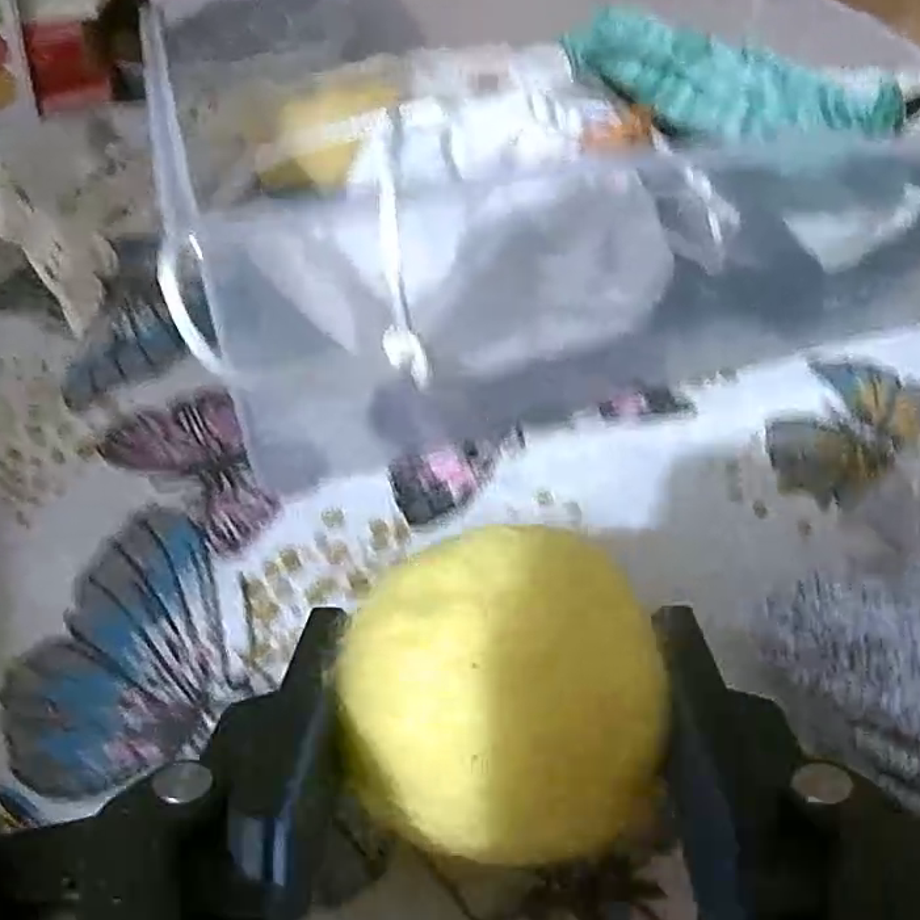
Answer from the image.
width across the yellow ball at [500, 677] = 4.2 centimeters
which nearer the yellow ball at [500, 677] vs the butterfly cloth at [55, 571] = The yellow ball
